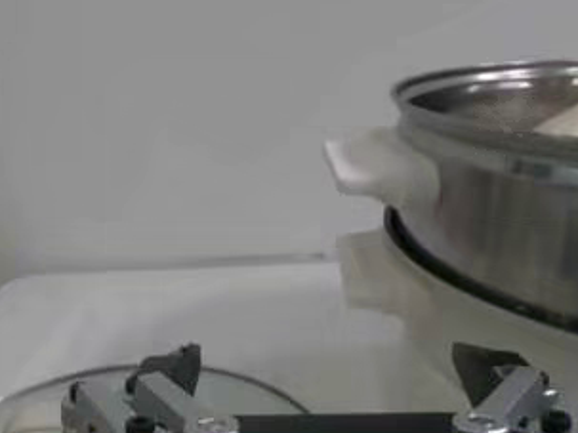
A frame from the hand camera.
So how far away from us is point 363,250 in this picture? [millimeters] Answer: 348 mm
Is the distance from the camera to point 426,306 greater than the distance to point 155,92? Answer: No
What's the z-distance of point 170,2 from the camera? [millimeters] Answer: 589 mm
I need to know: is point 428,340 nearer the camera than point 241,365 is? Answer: Yes
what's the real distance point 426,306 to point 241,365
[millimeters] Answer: 232 mm
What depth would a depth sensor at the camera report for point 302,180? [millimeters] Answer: 651 mm
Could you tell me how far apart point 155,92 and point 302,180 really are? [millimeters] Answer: 171 mm
